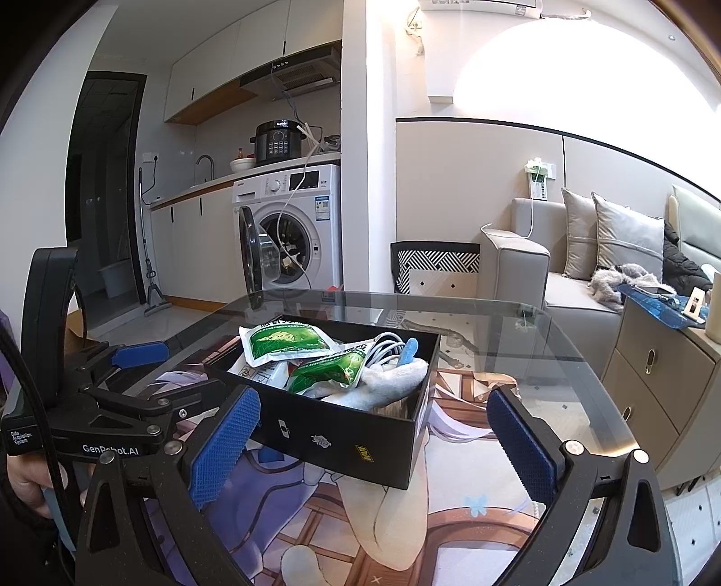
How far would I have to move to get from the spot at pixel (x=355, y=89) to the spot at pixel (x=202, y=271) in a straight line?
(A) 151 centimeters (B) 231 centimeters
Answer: (A)
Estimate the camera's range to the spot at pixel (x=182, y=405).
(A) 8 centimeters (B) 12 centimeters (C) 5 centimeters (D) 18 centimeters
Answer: (B)
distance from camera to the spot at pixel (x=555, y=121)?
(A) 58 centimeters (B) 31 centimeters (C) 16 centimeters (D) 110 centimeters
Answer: (D)
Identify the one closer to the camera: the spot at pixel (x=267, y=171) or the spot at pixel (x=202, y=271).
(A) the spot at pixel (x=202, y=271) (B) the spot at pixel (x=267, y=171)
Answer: (B)
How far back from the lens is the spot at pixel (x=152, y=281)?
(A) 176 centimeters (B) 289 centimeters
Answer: (A)
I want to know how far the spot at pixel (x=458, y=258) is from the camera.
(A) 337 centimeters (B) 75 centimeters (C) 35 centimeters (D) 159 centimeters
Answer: (D)
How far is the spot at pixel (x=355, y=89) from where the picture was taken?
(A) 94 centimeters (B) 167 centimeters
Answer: (A)
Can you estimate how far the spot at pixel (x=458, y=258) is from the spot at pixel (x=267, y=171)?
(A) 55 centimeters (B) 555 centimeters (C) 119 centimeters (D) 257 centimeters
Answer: (C)
